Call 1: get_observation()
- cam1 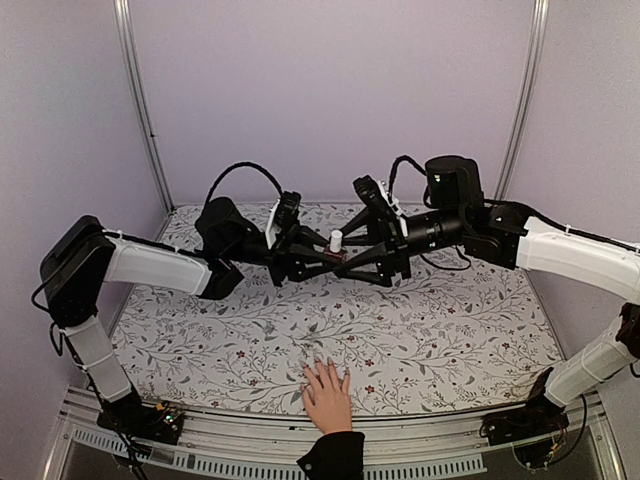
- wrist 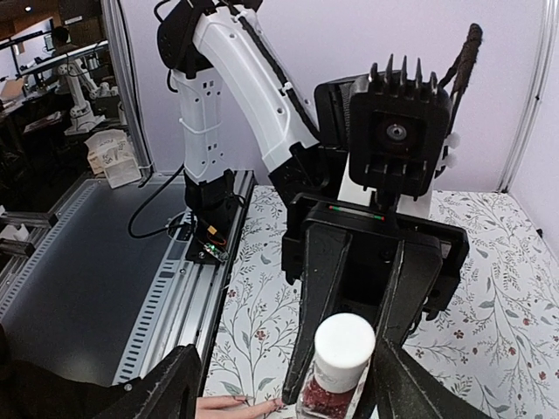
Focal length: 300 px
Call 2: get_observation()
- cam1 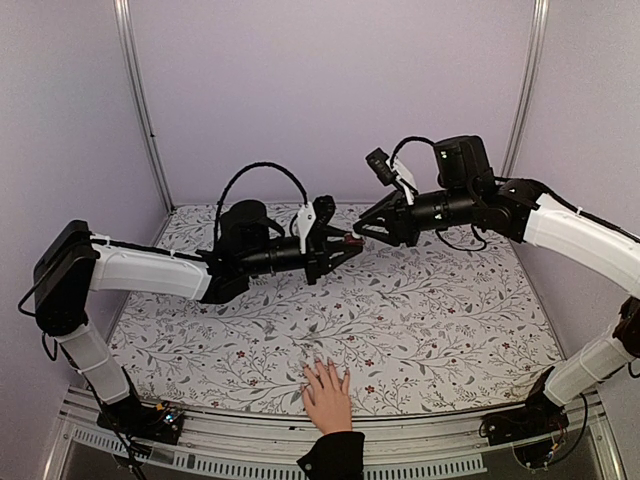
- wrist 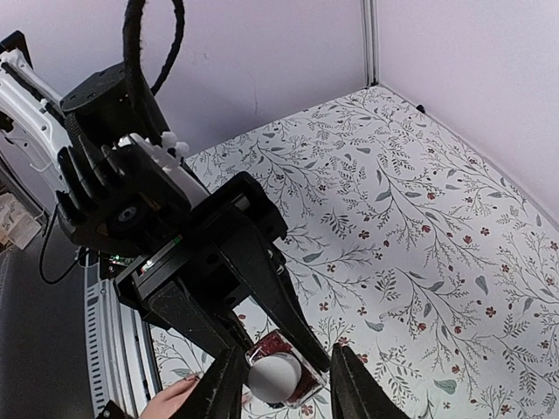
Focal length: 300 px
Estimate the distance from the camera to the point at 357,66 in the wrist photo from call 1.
The camera is 57.9 centimetres from the point at 357,66 in the wrist photo from call 1.
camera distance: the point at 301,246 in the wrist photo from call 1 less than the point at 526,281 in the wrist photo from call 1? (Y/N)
Y.
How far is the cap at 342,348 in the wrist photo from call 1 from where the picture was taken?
6.9 centimetres.
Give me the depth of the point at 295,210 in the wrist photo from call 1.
16.5 centimetres from the camera.
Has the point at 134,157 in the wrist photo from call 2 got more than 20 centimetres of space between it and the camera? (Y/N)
N.
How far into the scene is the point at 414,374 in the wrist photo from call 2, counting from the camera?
31.2 centimetres or so.
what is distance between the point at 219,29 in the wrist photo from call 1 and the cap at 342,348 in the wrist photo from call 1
About 30.7 centimetres, straight-line.
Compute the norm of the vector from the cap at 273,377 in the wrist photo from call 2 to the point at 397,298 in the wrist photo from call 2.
About 35.4 centimetres, straight-line.
